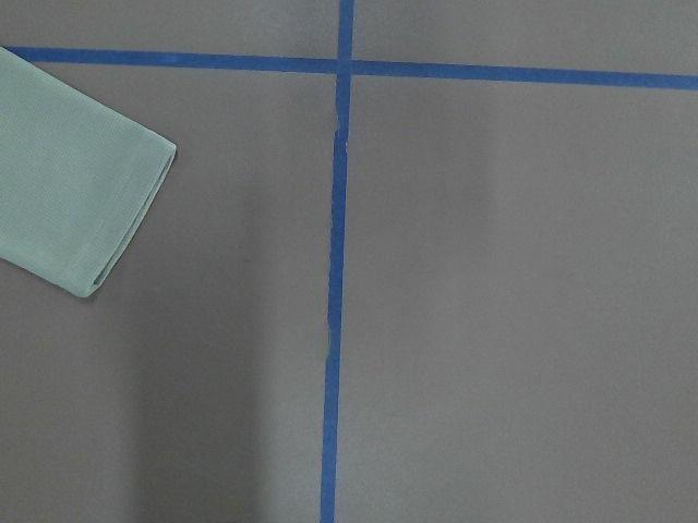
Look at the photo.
The surface at (443, 427) — depth?
About 357 mm.

distance from camera to the surface at (638, 248)?
About 362 mm.

Any idea how far the surface at (440, 108) is from the surface at (202, 446)?
About 290 mm.

Find the depth of the surface at (575, 477).
About 360 mm.

